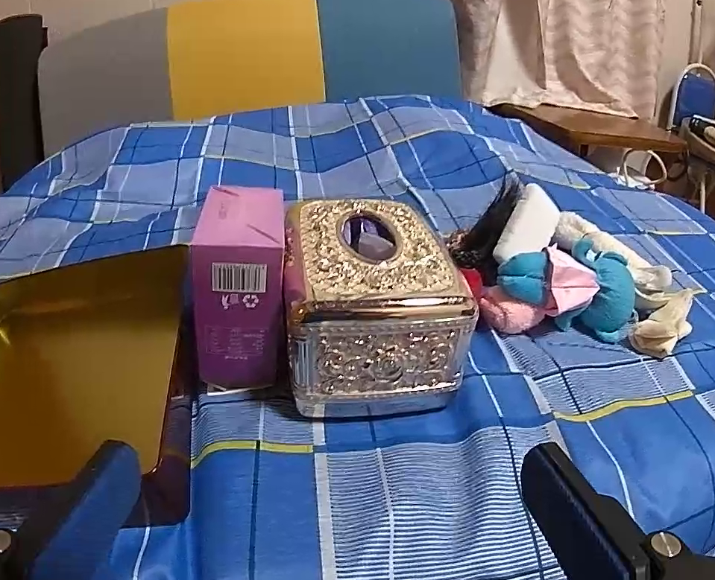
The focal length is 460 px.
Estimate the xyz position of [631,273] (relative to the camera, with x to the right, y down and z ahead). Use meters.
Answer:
(0.308, -0.021, 0.449)

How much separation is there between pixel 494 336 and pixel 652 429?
167 millimetres

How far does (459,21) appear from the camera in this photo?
1.14 meters

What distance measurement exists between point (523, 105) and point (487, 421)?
1199 mm

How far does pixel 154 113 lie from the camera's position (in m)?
1.00

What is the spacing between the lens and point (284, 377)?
1.129ft

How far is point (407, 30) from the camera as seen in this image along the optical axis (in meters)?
1.07

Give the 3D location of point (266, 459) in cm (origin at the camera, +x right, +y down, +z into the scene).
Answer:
(-5.9, 11.1, 28.2)

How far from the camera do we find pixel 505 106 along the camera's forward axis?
1247 mm

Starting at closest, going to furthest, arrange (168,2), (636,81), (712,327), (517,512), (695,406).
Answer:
(517,512)
(695,406)
(712,327)
(168,2)
(636,81)

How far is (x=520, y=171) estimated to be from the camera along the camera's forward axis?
700mm

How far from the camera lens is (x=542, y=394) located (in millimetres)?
332

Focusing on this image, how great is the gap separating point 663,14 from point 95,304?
187.3 cm

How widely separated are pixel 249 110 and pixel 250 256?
89.5 centimetres

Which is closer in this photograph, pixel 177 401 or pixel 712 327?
pixel 177 401

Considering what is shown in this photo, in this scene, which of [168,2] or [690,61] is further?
[690,61]

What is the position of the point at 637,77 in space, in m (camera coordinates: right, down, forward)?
(1.016, -0.770, 1.302)

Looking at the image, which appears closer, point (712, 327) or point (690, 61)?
point (712, 327)

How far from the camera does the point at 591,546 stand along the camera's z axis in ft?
0.23

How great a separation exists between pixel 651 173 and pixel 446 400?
50.15 inches

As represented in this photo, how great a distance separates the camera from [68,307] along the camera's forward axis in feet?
1.43

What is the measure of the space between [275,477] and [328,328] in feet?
0.33

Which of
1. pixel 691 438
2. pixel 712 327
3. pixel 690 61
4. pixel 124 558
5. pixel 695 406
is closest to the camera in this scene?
pixel 124 558
